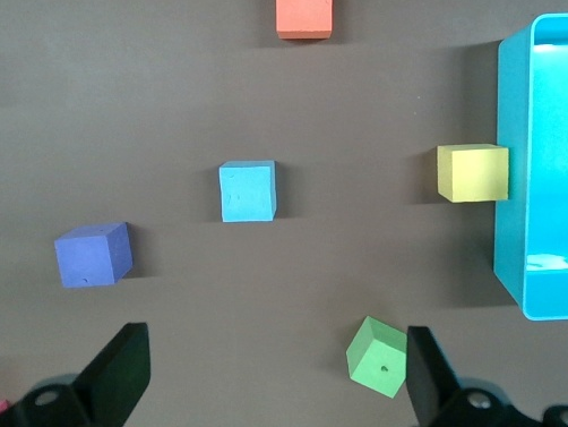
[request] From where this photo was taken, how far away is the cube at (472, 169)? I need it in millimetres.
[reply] It's roughly 487 mm from the lens.
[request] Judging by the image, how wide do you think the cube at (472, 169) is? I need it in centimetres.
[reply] Roughly 7.6 cm.
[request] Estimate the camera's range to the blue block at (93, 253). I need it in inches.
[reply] The camera is 19.8 in from the blue block at (93, 253).
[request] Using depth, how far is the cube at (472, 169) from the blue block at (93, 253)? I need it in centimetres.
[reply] Roughly 44.2 cm in a straight line.
